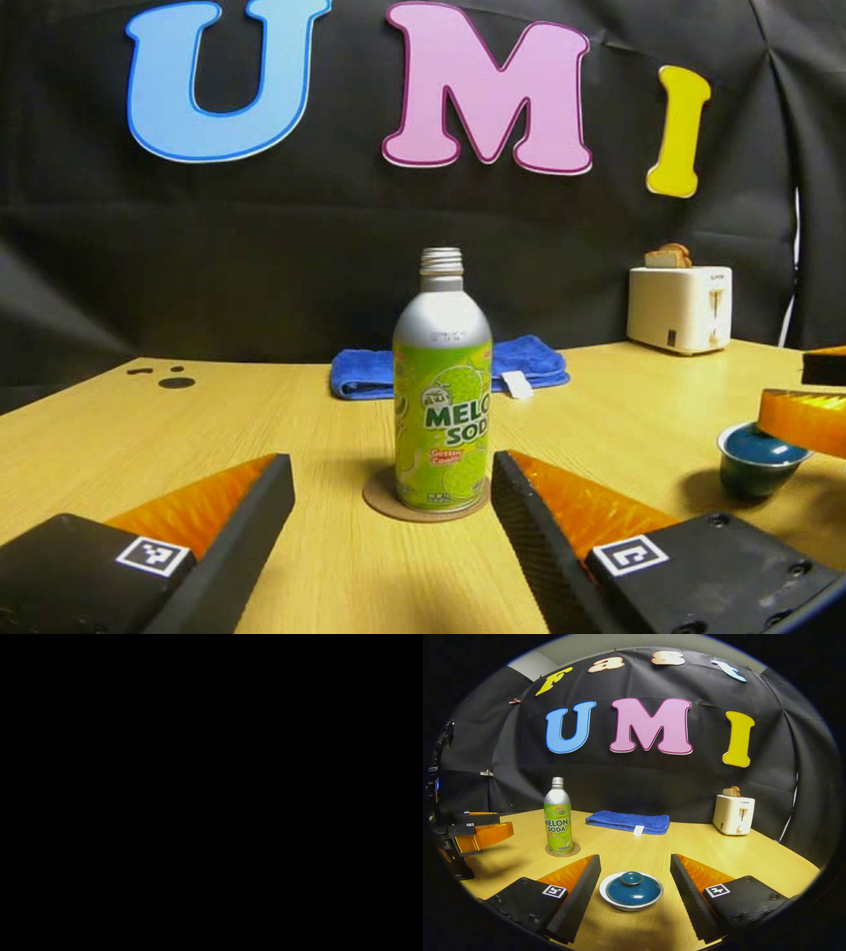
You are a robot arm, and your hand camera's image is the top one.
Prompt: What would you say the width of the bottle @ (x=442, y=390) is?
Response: Roughly 5.4 cm.

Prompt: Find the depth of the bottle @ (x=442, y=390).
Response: Roughly 21.6 cm.

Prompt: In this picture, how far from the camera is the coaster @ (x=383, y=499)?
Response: Roughly 24.3 cm.

